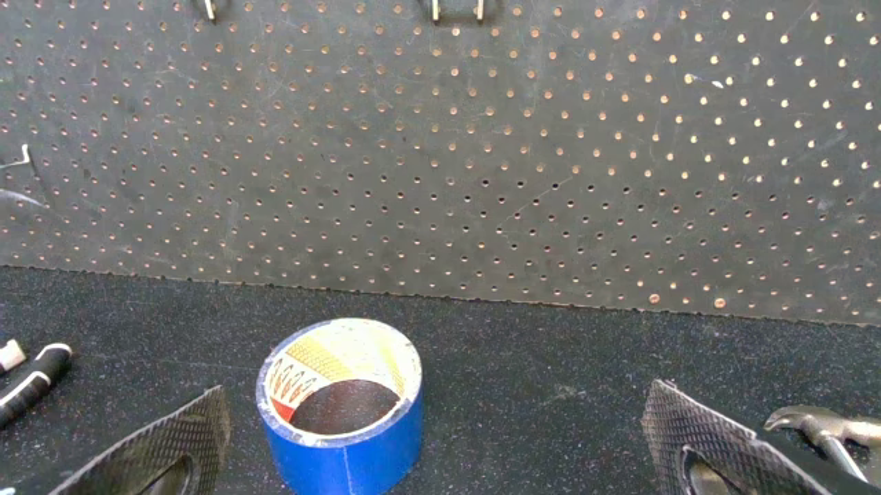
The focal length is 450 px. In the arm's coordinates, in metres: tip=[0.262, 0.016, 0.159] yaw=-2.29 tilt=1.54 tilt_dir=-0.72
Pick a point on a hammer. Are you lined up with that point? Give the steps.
Hammer: at (828, 428)
Going straight down, the gripper lands: below the picture
Offset right in the picture ~ 0.223 m
Offset up in the picture ~ 0.104 m
Picture right, in the arm's axes = (cos(yaw), sin(yaw)) = (cos(-2.29), sin(-2.29)) = (-0.659, -0.752)
Picture up, in the arm's axes = (-sin(yaw), cos(yaw)) = (0.752, -0.659)
Move = offset right * picture right + offset up * picture up = 0.223 * (-0.659, -0.752) + 0.104 * (0.752, -0.659) = (-0.069, -0.236) m
New position = tip + move = (0.262, 0.016) + (-0.069, -0.236) = (0.193, -0.220) m
Distance to move = sqrt((-0.069)**2 + (-0.236)**2) = 0.246 m
Lined up (within 0.02 m)? 0.246 >= 0.02, so no
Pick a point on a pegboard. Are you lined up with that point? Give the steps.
Pegboard: at (573, 151)
Going straight down, the gripper lands: below the picture
Offset right in the picture ~ 0.091 m
Offset up in the picture ~ 0.242 m
Picture right, in the arm's axes = (cos(yaw), sin(yaw)) = (cos(-2.29), sin(-2.29)) = (-0.659, -0.752)
Picture up, in the arm's axes = (-sin(yaw), cos(yaw)) = (0.752, -0.659)
Move = offset right * picture right + offset up * picture up = 0.091 * (-0.659, -0.752) + 0.242 * (0.752, -0.659) = (0.122, -0.228) m
New position = tip + move = (0.262, 0.016) + (0.122, -0.228) = (0.384, -0.212) m
Distance to move = sqrt(0.122**2 + (-0.228)**2) = 0.259 m
Lined up (within 0.02 m)? 0.259 >= 0.02, so no
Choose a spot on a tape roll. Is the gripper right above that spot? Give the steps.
Tape roll: at (340, 373)
Going straight down, the gripper lands: below the picture
Offset right in the picture ~ -0.065 m
Offset up in the picture ~ 0.145 m
Picture right, in the arm's axes = (cos(yaw), sin(yaw)) = (cos(-2.29), sin(-2.29)) = (-0.659, -0.752)
Picture up, in the arm's axes = (-sin(yaw), cos(yaw)) = (0.752, -0.659)
Move = offset right * picture right + offset up * picture up = -0.065 * (-0.659, -0.752) + 0.145 * (0.752, -0.659) = (0.152, -0.047) m
New position = tip + move = (0.262, 0.016) + (0.152, -0.047) = (0.414, -0.031) m
Distance to move = sqrt(0.152**2 + (-0.047)**2) = 0.159 m
Lined up (within 0.02 m)? 0.159 >= 0.02, so no
